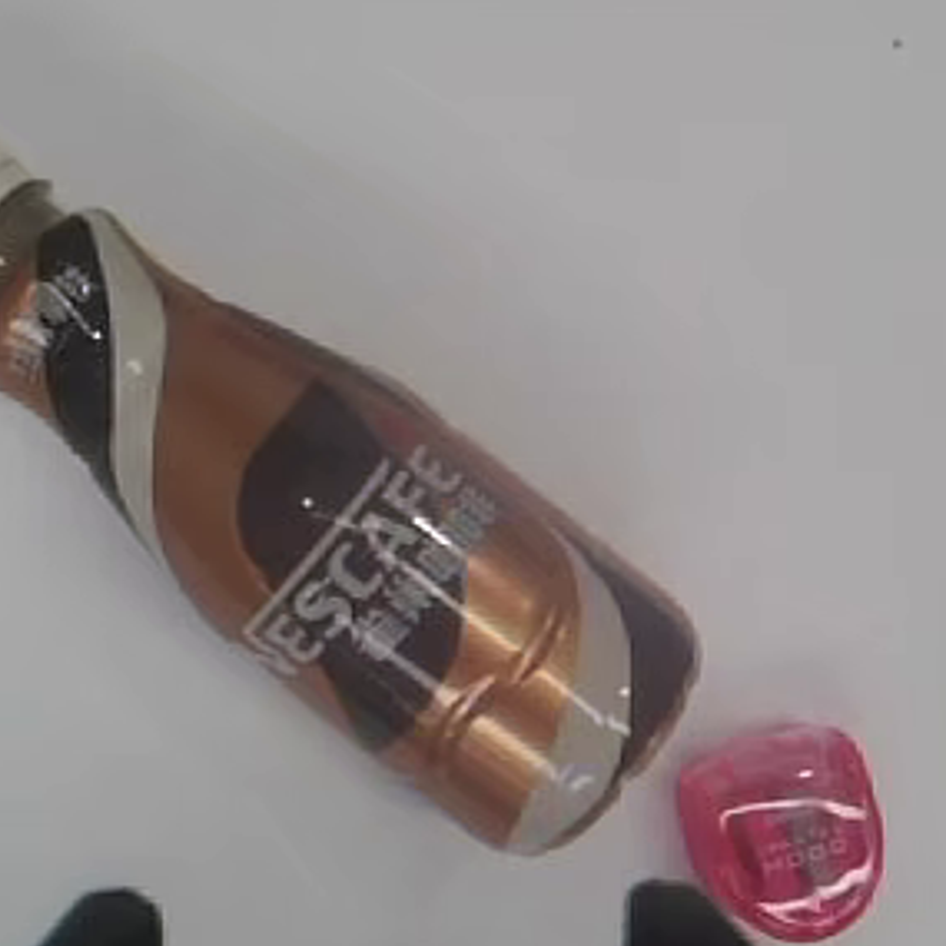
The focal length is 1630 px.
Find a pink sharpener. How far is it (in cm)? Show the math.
Location: (781, 821)
Endpoints: (757, 729), (810, 942)
Span in pixels = sqrt((810 - 757)^2 + (942 - 729)^2) = 219 px
Real span ≈ 4.3 cm
Distance = focal length * real span / span in pixels = 1630 * 4.3 / 219 = 32.0 cm
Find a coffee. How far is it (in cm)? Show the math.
Location: (297, 536)
Endpoints: (178, 582), (352, 364)
Span in pixels = sqrt((352 - 178)^2 + (582 - 364)^2) = 279 px
Real span ≈ 4.9 cm
Distance = focal length * real span / span in pixels = 1630 * 4.9 / 279 = 28.6 cm
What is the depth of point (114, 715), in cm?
32.7
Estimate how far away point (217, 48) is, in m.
0.326
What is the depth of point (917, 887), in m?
0.347
